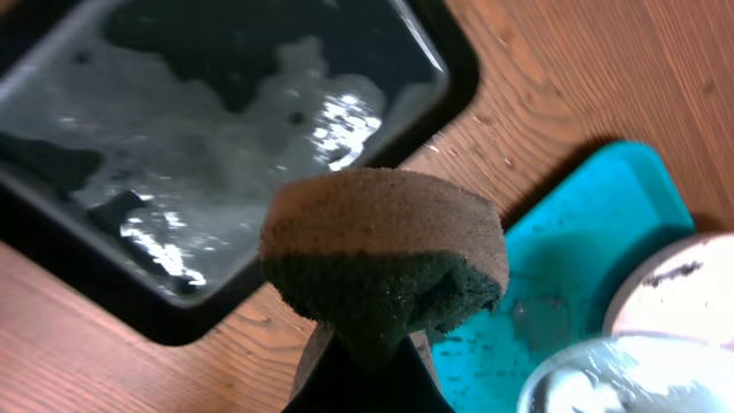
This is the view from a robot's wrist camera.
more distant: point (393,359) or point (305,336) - point (305,336)
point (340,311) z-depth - 76 millimeters
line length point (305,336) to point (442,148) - 186 millimeters
